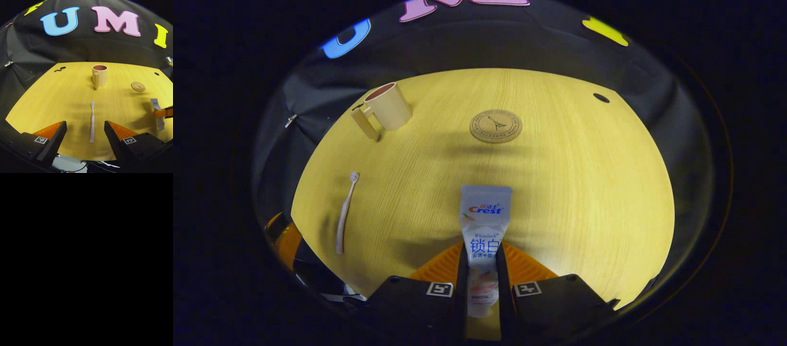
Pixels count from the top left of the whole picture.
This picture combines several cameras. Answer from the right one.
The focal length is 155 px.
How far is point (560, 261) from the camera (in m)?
0.14
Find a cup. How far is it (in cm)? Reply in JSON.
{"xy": [387, 114], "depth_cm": 24.1}
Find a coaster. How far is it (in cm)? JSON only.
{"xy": [495, 125], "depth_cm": 25.6}
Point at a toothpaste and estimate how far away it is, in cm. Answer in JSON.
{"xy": [485, 226], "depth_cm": 12.0}
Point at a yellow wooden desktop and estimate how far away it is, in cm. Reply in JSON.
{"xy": [580, 192], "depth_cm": 18.4}
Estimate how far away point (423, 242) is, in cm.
17.3
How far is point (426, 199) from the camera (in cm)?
20.3
